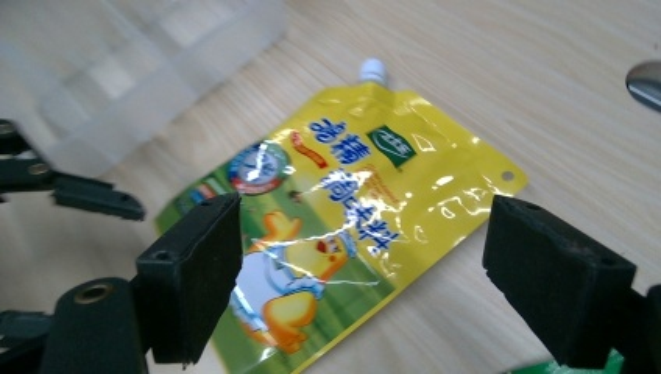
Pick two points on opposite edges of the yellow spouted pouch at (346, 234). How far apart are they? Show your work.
Physical span ~ 13.2 cm
Opposite edges: (272, 134), (393, 296)
Span in the image = sqrt((393 - 272)**2 + (296 - 134)**2) = 202 px
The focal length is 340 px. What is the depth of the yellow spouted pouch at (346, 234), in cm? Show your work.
Distance from the camera = focal length * physical span / span in the image = 340 * 13.2 / 202 = 22.2 cm
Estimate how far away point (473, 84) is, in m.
0.255
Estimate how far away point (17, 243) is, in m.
0.246
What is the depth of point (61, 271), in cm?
23.2
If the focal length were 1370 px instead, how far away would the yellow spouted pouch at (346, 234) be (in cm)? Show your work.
Distance from the camera = focal length * physical span / span in the image = 1370 * 13.2 / 202 = 89.5 cm
